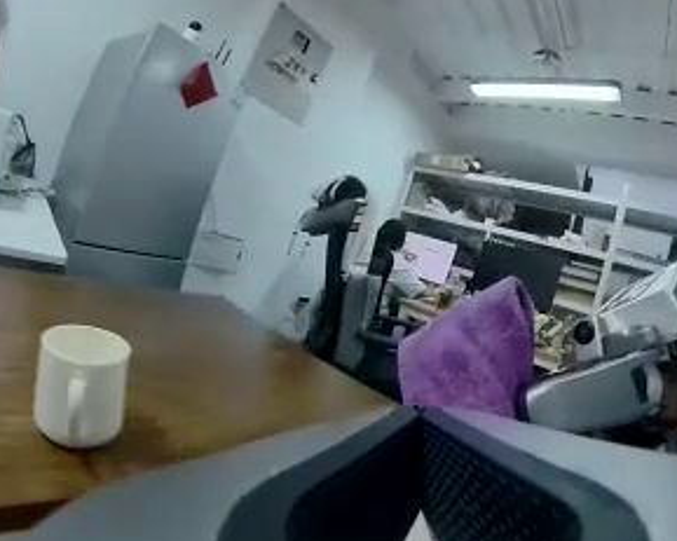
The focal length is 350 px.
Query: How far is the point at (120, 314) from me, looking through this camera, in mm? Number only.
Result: 662
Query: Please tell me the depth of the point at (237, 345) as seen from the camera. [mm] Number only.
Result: 729
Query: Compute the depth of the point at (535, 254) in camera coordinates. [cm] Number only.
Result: 238.1
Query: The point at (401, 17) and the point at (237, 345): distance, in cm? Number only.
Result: 326.3
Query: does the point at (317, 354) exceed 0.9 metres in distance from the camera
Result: Yes.
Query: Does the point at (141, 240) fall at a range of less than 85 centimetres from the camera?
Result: No.
